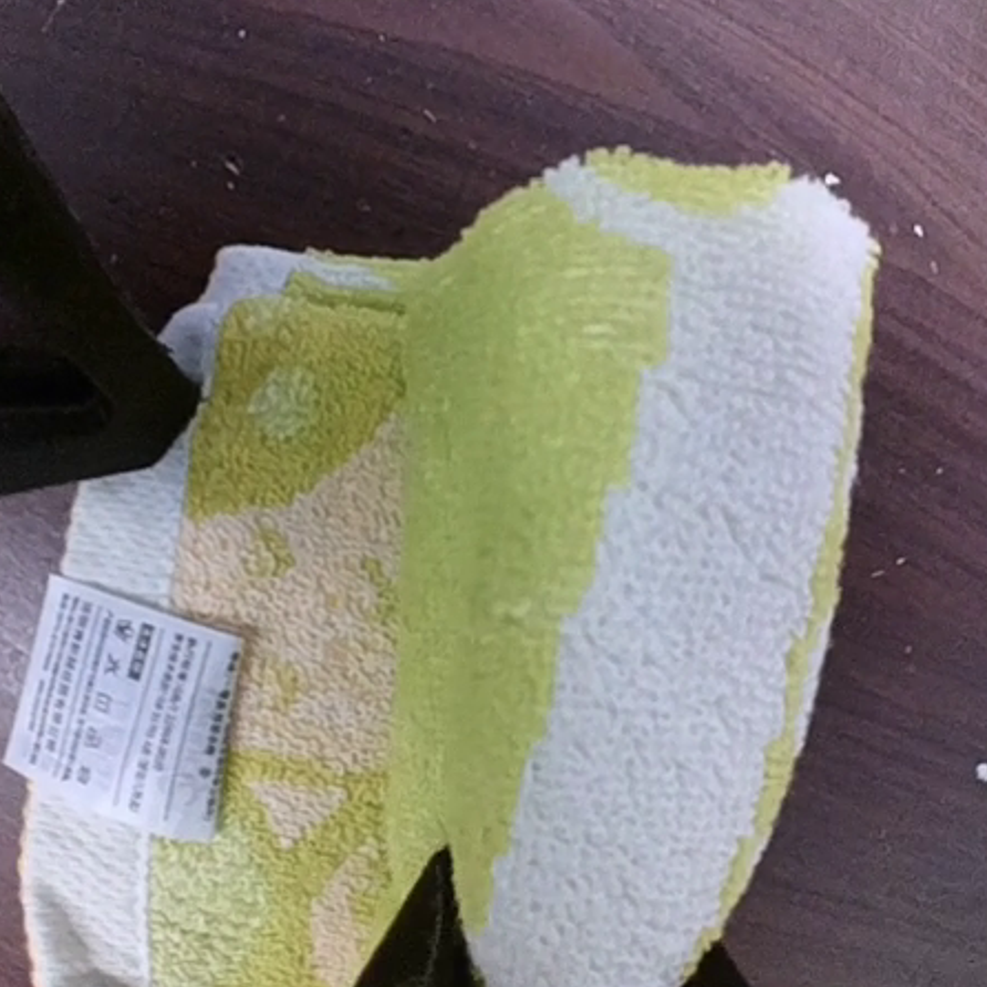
L/R offset from the jaws to the lemon-print towel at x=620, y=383 = Right by 0.005 m.
fingertips to the white care label = 0.063 m.
distance camera to the lemon-print towel = 0.060 m.
